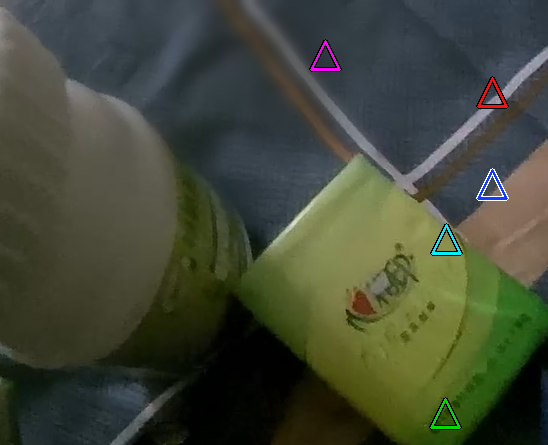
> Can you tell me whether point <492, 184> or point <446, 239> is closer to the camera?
point <446, 239>
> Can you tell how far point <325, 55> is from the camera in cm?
14.6
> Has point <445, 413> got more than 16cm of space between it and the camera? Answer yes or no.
no
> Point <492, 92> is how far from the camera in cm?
12.9
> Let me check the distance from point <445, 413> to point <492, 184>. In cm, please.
6.4
